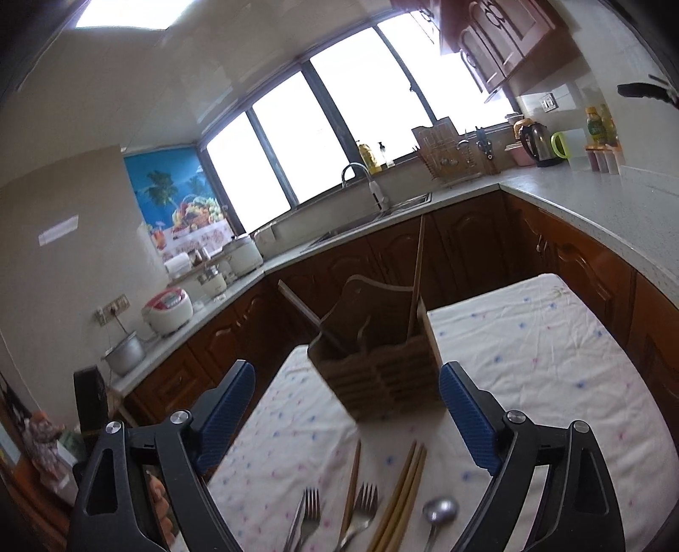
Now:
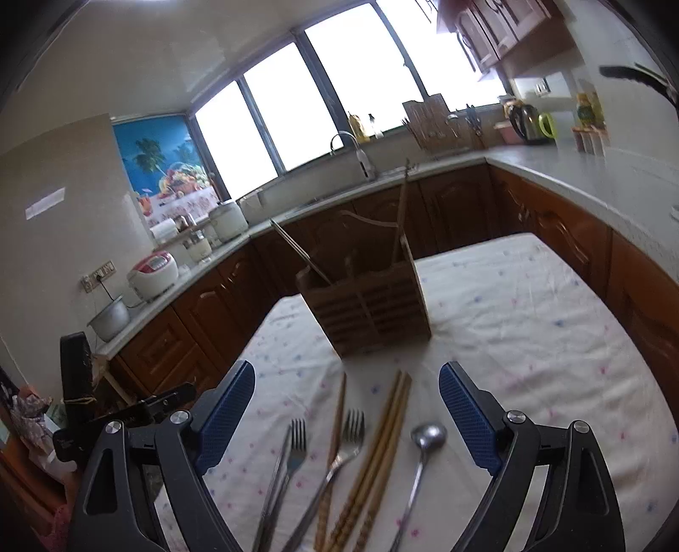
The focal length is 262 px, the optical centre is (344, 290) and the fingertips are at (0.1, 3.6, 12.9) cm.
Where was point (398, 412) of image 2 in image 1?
[412, 486]
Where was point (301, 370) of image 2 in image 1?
[315, 433]
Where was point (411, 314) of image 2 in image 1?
[428, 383]
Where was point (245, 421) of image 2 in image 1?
[259, 480]
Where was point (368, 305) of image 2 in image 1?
[382, 376]
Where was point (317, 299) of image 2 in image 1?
[329, 371]
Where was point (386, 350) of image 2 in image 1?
[402, 418]
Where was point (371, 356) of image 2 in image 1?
[387, 423]
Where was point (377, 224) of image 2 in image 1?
[392, 289]
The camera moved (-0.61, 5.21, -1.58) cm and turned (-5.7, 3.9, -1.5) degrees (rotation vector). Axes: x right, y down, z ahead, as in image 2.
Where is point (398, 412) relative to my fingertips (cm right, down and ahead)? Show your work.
In image 1: (412, 486)
Lens distortion: too large to triangulate
Estimated depth ≈ 23.8 cm
Right of the camera ≈ 5.4 cm
Down from the camera ≈ 12.2 cm
From the fingertips = (right, down, depth) − fingertips = (5.4, 12.2, 23.8) − (0.1, 3.6, 12.9) = (5.3, 8.6, 10.9) cm
Between the fingers? no
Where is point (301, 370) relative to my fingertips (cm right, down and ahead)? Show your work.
In image 1: (315, 433)
Lens distortion: too large to triangulate
Estimated depth ≈ 35.8 cm
Right of the camera ≈ -6.2 cm
Down from the camera ≈ 11.5 cm
From the fingertips = (right, down, depth) − fingertips = (-6.2, 11.5, 35.8) − (0.1, 3.6, 12.9) = (-6.3, 7.9, 22.9) cm
Between the fingers? no
